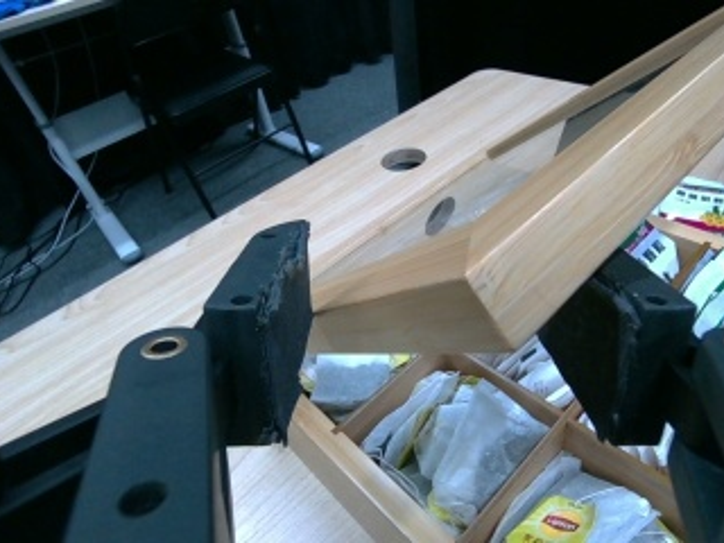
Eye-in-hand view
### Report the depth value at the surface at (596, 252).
7.8 cm.

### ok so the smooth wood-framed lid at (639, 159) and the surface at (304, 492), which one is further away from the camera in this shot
The surface at (304, 492).

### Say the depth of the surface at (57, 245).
186.5 cm.

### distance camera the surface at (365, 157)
55.6 cm.

